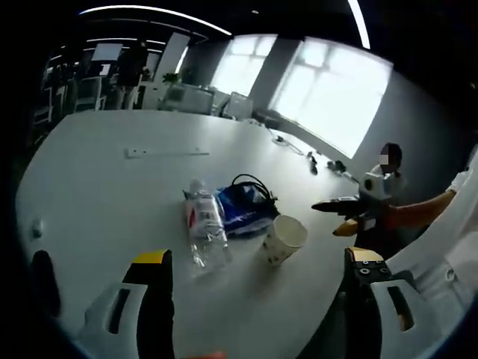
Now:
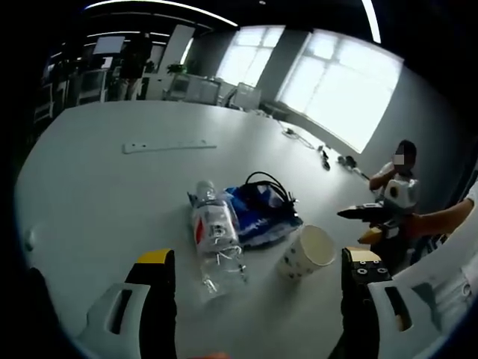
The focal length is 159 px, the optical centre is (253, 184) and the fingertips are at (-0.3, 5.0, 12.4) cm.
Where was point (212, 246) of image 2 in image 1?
[202, 231]
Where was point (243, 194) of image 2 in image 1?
[230, 192]
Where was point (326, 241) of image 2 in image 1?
[300, 229]
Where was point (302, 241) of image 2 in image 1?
[276, 226]
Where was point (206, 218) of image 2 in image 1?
[197, 207]
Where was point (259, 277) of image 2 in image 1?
[242, 260]
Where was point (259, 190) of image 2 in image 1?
[244, 189]
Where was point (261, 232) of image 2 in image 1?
[244, 224]
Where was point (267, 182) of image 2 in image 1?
[252, 183]
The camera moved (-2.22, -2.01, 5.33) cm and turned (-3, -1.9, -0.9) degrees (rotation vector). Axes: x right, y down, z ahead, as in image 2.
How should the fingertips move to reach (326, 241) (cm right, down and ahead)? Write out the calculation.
Match in image 1: (300, 229)
Lens distortion: too large to triangulate
Depth by eye ≈ 21.5 cm
Right of the camera ≈ 11.2 cm
Down from the camera ≈ 8.7 cm
Offset = (right, down, depth) − fingertips = (11.2, 8.7, 21.5) − (-0.3, 5.0, 12.4) = (11.5, 3.7, 9.1) cm
Between the fingers? no
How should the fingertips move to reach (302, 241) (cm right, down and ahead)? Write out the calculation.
Match in image 1: (276, 226)
Lens distortion: too large to triangulate
Depth by eye ≈ 20.5 cm
Right of the camera ≈ 6.9 cm
Down from the camera ≈ 7.9 cm
Offset = (right, down, depth) − fingertips = (6.9, 7.9, 20.5) − (-0.3, 5.0, 12.4) = (7.2, 2.9, 8.1) cm
Between the fingers? no
